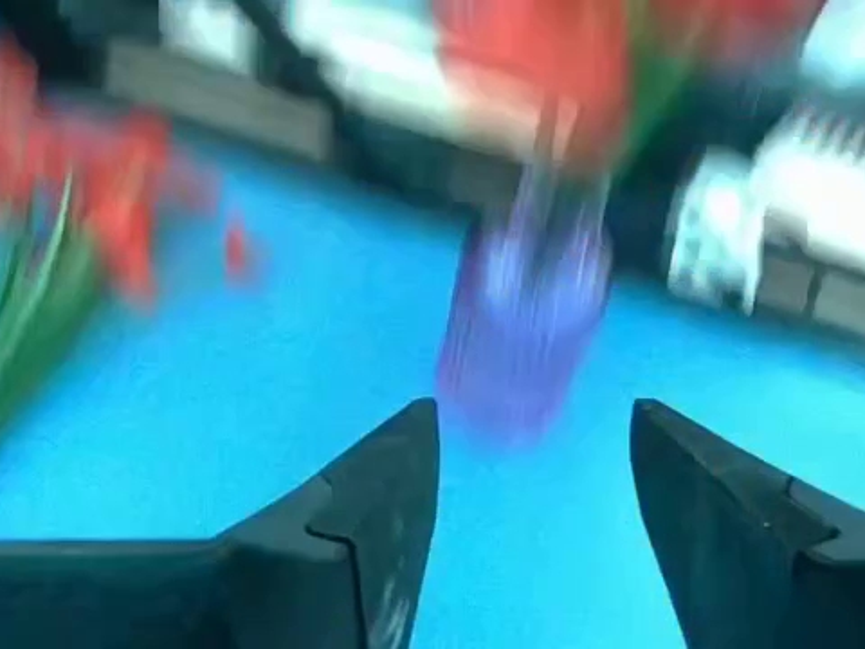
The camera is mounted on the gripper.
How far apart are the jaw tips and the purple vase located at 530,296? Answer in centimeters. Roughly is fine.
Approx. 11 centimetres.
